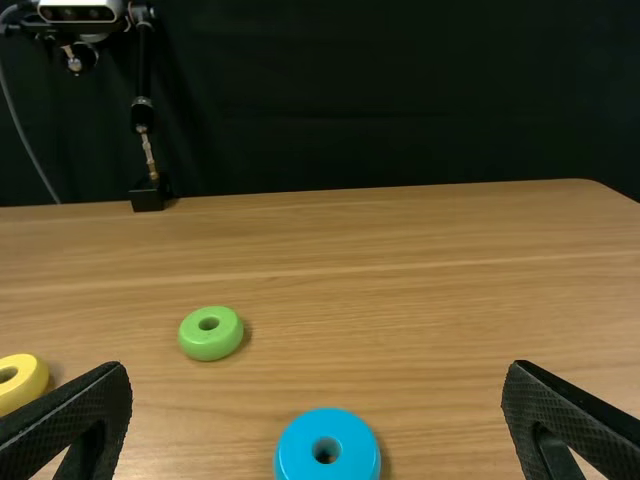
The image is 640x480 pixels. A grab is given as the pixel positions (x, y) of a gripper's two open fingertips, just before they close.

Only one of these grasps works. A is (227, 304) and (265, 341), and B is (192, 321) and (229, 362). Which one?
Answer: B

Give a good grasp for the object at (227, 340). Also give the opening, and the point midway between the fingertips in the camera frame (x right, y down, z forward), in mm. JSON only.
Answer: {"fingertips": [[168, 351], [255, 327]], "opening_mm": 74, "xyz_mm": [-86, 83, 331]}

